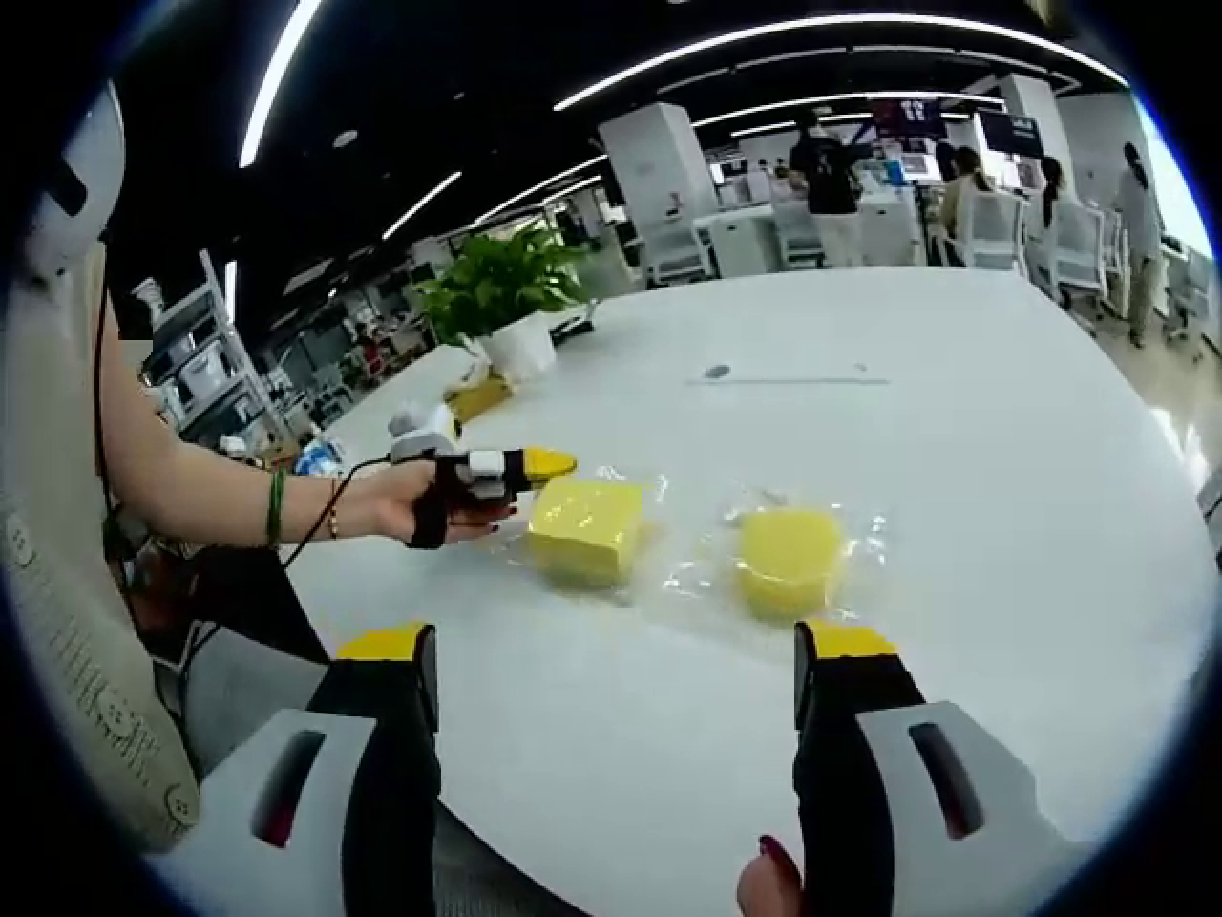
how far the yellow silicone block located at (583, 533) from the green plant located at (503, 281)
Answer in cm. I'd say 61.2 centimeters.
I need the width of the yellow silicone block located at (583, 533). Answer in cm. It's about 9.0 centimeters across.
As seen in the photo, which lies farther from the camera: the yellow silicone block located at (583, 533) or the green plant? Probably the green plant.
